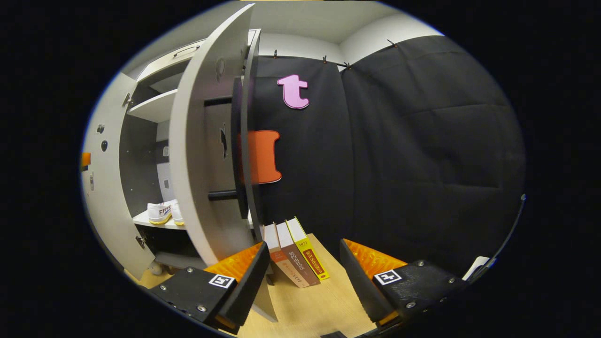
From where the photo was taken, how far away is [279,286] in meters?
0.436

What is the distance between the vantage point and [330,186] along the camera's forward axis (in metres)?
0.926

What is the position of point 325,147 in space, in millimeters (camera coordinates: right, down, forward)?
(150, -177, 914)

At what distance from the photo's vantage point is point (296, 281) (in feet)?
1.335

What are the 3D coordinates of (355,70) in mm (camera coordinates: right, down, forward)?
(438, -940, 888)

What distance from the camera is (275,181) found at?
869 millimetres

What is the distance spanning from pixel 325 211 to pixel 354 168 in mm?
380

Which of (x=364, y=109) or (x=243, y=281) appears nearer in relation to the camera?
(x=243, y=281)

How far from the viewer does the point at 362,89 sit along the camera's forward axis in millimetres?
870

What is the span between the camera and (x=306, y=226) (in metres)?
0.933

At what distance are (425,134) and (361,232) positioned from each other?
2.697ft

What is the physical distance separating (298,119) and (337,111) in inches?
11.49

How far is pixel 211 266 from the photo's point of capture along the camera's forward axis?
84 millimetres

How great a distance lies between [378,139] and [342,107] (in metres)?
0.359

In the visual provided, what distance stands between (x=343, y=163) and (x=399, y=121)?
46.9 cm

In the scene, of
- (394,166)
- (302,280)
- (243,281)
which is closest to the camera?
(243,281)

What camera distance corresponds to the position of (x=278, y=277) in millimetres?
487

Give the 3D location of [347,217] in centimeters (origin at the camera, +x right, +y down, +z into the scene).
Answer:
(31.7, 34.8, 96.8)

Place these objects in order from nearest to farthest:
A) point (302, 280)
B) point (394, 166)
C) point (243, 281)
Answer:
point (243, 281) < point (302, 280) < point (394, 166)

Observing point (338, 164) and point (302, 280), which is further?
point (338, 164)

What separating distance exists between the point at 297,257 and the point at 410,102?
98.8 centimetres

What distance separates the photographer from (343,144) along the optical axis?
0.931 meters

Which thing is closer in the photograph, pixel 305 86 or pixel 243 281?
pixel 243 281
